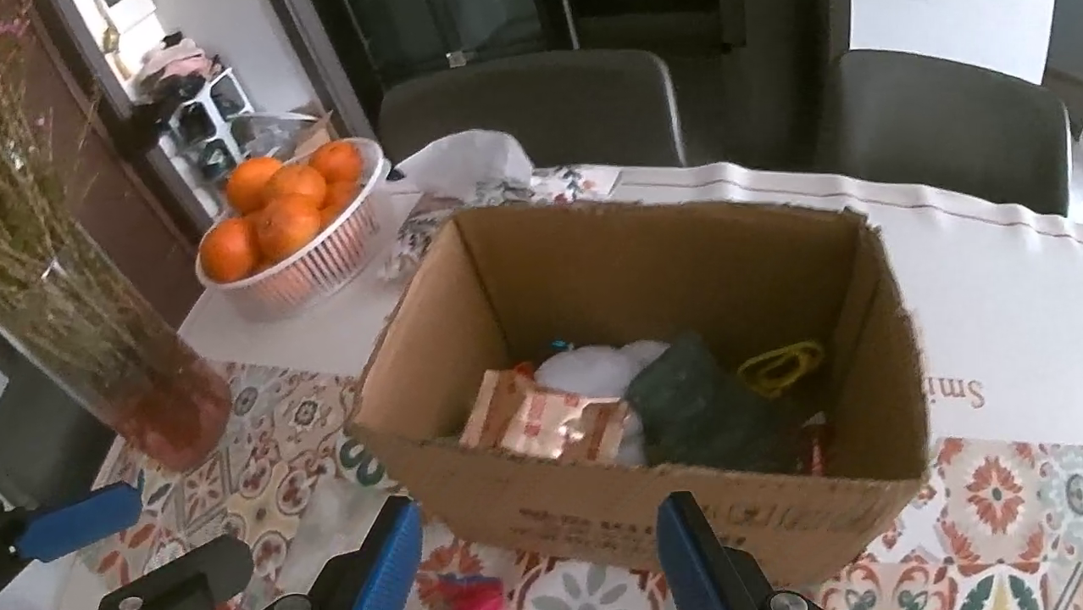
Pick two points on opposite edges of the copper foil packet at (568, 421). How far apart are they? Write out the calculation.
Real size ≈ 8.4 cm
Edges: (472, 406), (625, 430)
Size in the image = √((625 - 472)² + (430 - 406)²) = 155 px
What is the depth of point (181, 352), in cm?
41.2
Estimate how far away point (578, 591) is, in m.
0.300
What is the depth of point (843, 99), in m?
0.439
